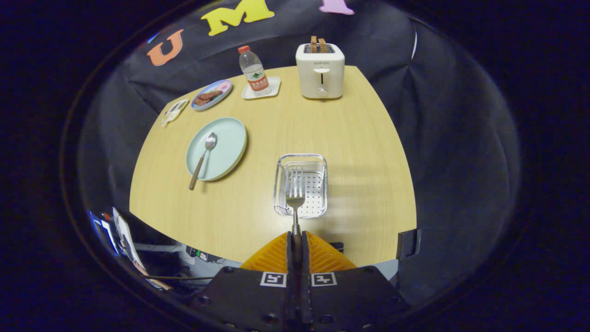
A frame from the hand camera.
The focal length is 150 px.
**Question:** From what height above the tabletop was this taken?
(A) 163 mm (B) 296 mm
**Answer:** B

